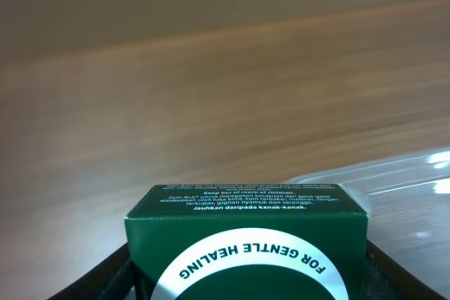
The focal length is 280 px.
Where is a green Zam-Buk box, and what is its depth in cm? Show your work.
Position in the image: (264, 242)
Edges: (128, 241), (365, 241)
Apparent size = 365 − 128 = 237 px
True size ≈ 6.0 cm
Distance from the camera = focal length × true size / apparent size = 280 × 6.0 / 237 = 7.1 cm
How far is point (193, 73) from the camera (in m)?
0.43
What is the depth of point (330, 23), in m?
0.47
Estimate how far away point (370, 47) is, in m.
0.44
